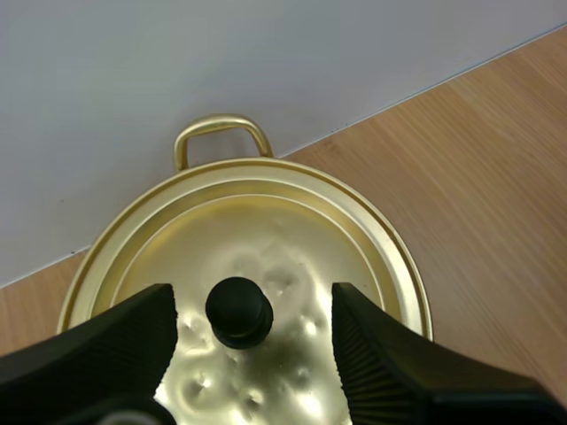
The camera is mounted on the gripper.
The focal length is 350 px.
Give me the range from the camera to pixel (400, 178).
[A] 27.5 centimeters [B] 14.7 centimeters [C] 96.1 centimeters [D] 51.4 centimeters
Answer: [A]
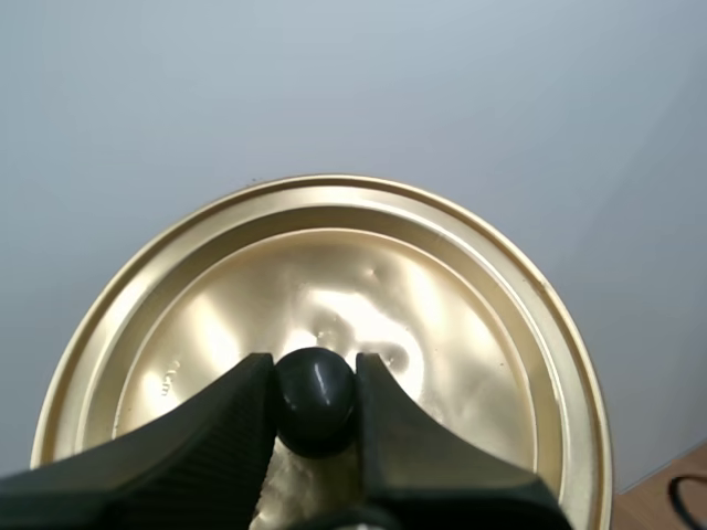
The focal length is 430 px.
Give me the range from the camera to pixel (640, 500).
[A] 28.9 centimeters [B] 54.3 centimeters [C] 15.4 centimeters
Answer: [B]
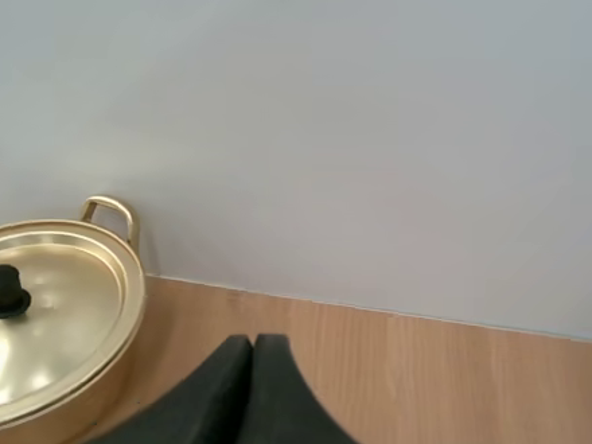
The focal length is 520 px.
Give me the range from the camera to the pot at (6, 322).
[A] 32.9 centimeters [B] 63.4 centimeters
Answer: [A]
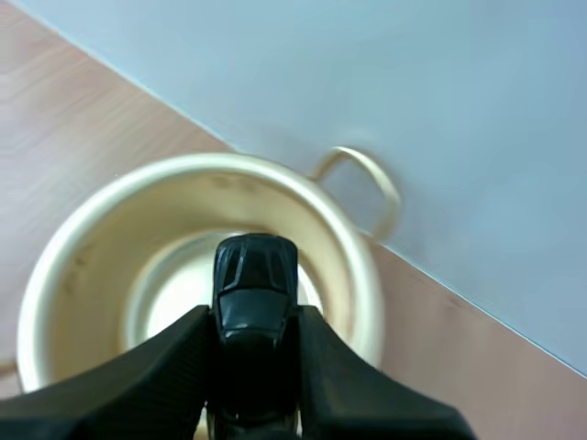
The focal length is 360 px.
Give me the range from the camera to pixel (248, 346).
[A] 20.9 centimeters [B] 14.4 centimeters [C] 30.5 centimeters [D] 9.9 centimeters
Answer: [D]
